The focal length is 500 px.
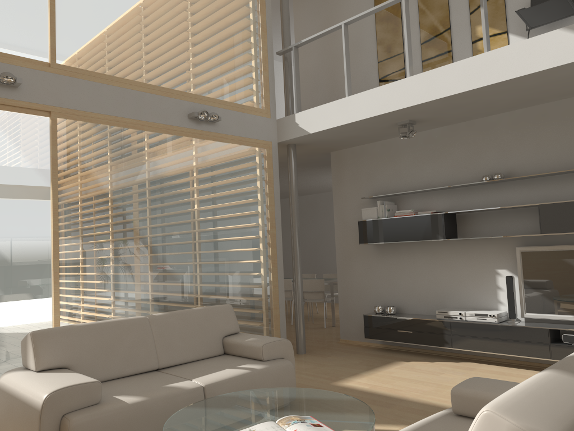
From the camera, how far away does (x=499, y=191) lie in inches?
214

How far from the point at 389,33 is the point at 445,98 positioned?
212 centimetres

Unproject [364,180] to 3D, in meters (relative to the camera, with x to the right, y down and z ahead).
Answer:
(1.05, -0.47, 6.73)

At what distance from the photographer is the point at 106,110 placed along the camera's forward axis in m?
4.78

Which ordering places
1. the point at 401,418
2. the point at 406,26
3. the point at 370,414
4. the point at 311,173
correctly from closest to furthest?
the point at 370,414 < the point at 401,418 < the point at 406,26 < the point at 311,173

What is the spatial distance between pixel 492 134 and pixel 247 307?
3378 millimetres

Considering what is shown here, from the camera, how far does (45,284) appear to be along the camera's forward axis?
169 inches

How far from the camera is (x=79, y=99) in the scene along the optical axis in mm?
4609

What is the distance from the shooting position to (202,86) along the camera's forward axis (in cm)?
561

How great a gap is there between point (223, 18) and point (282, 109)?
4.84 meters

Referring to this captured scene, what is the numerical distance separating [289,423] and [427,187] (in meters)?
4.08

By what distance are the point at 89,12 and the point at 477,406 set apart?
4.65 metres

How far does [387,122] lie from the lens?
5.60 m

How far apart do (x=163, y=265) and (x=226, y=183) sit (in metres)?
1.22

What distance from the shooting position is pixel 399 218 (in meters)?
5.99

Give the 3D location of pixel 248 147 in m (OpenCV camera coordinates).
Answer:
(-0.47, -0.82, 6.02)

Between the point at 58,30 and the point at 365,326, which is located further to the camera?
the point at 365,326

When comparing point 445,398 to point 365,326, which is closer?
point 445,398

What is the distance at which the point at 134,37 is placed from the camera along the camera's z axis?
507 centimetres

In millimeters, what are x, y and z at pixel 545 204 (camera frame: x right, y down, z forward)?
(2508, -106, 4819)

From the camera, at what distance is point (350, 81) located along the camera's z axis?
568 cm

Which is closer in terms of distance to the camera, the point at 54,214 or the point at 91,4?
the point at 54,214

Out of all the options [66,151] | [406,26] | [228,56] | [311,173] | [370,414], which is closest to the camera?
[370,414]
